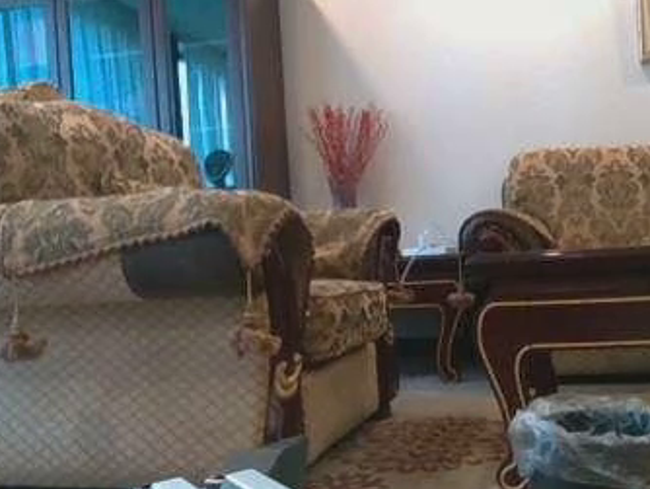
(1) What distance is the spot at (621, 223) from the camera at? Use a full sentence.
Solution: The spot at (621, 223) lies at roughly 10.5 ft from the camera.
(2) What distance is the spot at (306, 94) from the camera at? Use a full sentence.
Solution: The spot at (306, 94) lies at roughly 13.3 ft from the camera.
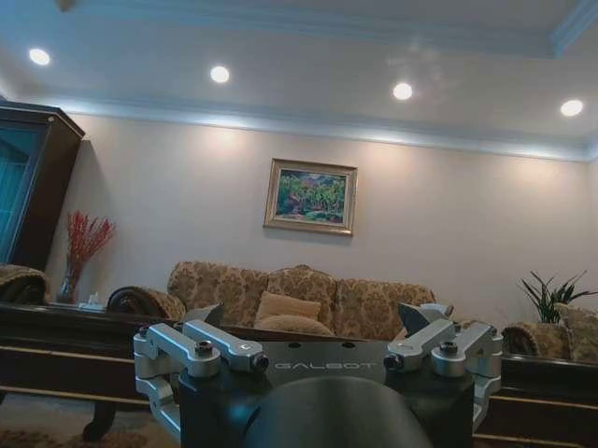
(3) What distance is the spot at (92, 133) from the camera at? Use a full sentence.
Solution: The spot at (92, 133) lies at roughly 11.3 ft from the camera.
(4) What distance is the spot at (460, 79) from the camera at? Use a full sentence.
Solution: The spot at (460, 79) lies at roughly 9.6 ft from the camera.
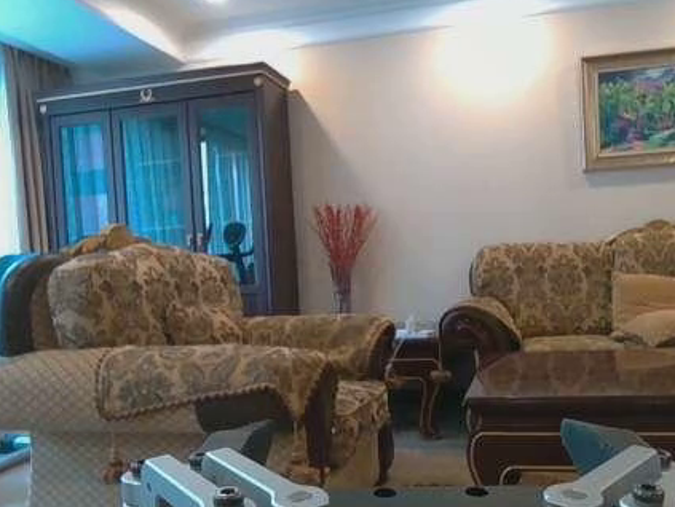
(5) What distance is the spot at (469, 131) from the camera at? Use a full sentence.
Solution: The spot at (469, 131) lies at roughly 12.5 ft from the camera.
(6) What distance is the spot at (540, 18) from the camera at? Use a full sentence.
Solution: The spot at (540, 18) lies at roughly 12.1 ft from the camera.
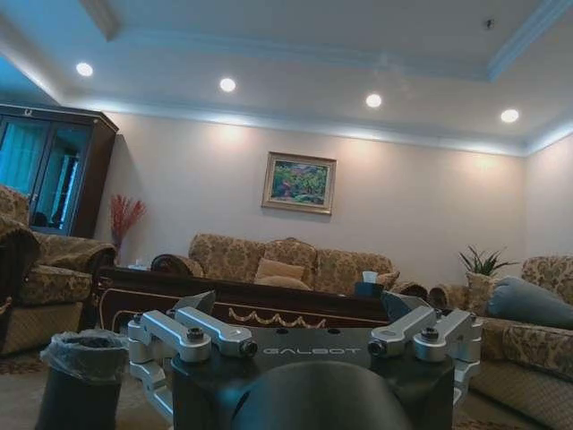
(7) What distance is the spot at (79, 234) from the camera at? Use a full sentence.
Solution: The spot at (79, 234) lies at roughly 11.7 ft from the camera.
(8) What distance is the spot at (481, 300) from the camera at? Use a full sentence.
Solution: The spot at (481, 300) lies at roughly 7.8 ft from the camera.
